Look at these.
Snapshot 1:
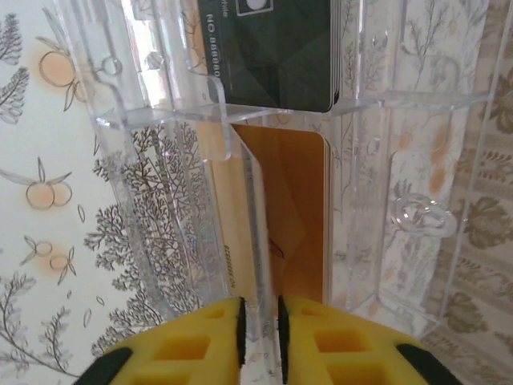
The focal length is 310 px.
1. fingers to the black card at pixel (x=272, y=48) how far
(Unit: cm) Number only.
7.8
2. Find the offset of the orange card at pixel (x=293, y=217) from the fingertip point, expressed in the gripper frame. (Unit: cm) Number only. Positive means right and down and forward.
[+1.0, -2.0, +2.2]
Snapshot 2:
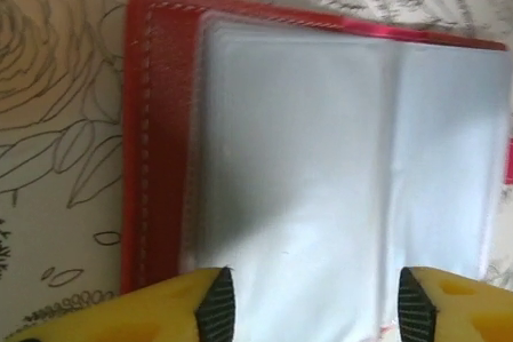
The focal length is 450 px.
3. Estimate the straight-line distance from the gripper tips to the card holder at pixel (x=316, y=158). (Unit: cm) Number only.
3.3
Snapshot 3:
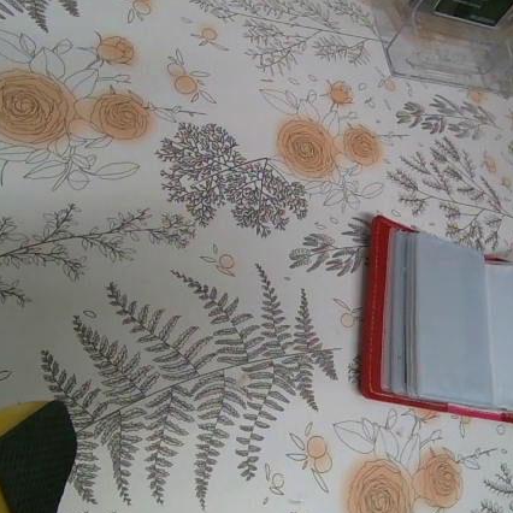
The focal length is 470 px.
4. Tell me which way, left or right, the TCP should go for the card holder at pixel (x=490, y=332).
right
